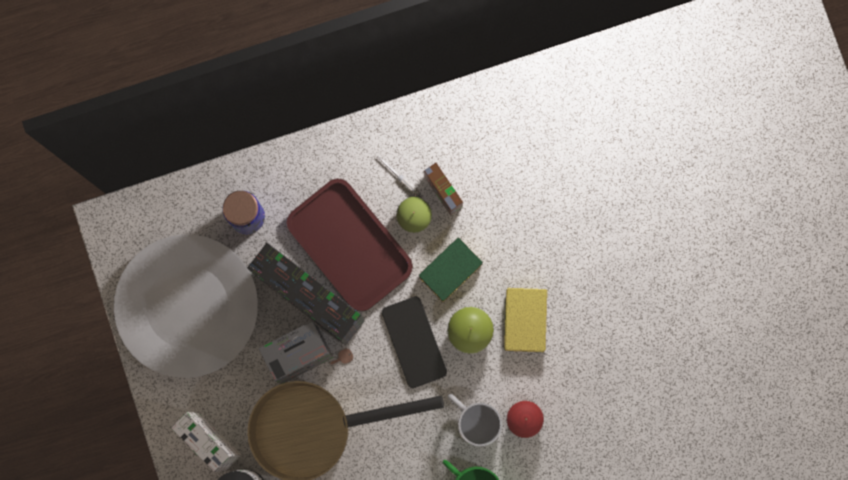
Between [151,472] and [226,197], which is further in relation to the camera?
[151,472]

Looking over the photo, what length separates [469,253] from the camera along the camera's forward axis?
3118 mm

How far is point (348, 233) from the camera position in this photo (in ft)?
10.334

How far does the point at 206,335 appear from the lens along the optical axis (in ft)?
10.265

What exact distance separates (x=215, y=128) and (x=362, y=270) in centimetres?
50.5

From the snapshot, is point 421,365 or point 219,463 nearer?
point 219,463

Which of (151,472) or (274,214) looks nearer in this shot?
(274,214)

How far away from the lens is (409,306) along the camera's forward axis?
10.271 feet

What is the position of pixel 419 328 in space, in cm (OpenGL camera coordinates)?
(-0.8, -15.5, -312.6)

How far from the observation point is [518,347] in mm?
3101

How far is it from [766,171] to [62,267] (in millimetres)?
1648

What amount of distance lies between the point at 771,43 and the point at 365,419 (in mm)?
988

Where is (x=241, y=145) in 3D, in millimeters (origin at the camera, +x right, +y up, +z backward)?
(-379, 196, -3705)

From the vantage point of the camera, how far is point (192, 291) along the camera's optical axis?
3.137m

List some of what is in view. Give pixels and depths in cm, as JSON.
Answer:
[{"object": "sponge", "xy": [525, 320], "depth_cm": 310.6}, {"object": "box", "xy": [306, 293], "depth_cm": 296.6}]

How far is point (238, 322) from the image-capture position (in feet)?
10.248

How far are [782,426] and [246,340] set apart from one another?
0.947 meters

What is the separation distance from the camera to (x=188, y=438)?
2925mm
